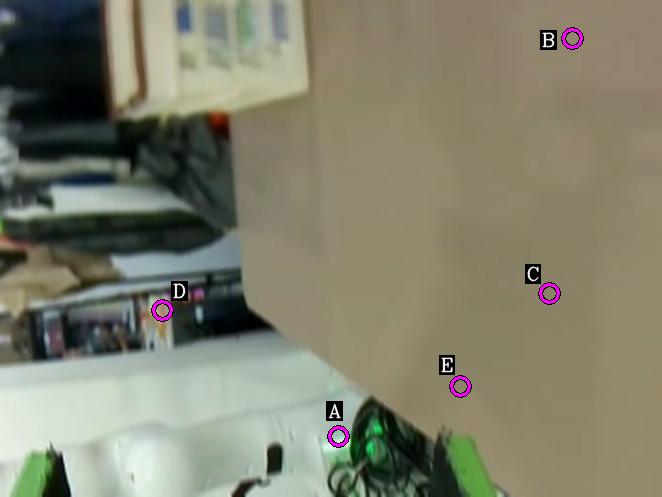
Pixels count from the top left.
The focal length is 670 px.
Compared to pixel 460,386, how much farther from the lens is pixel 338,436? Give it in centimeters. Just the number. 40.8
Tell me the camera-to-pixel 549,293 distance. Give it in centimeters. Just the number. 44.7
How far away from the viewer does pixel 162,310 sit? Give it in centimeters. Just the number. 265.5
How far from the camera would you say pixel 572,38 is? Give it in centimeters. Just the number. 39.4
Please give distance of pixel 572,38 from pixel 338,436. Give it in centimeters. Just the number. 71.6
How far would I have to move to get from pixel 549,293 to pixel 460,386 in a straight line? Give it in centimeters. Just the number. 14.8
